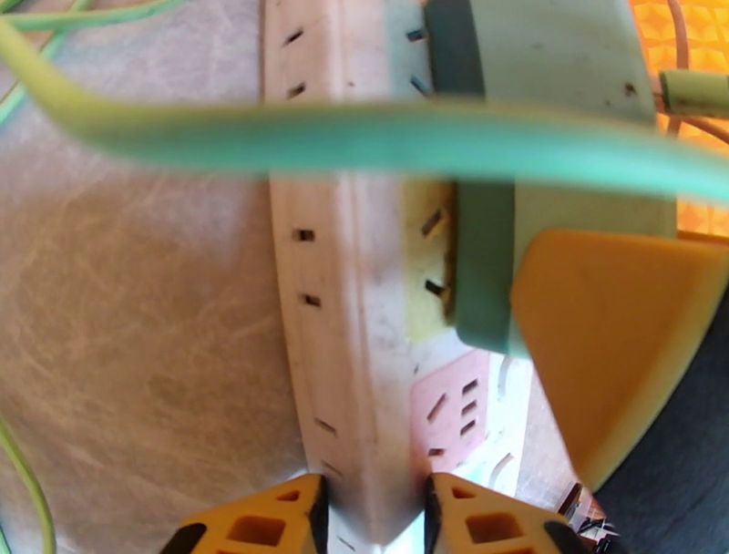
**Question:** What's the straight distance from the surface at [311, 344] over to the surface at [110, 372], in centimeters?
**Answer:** 4.4

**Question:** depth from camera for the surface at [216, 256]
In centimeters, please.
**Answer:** 7.8

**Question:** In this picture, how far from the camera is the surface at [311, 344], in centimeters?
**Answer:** 7.9

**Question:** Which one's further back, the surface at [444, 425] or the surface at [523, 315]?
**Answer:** surface at [444, 425]

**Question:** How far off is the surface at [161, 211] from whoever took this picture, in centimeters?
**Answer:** 6.8

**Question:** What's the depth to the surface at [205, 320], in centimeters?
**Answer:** 7.7

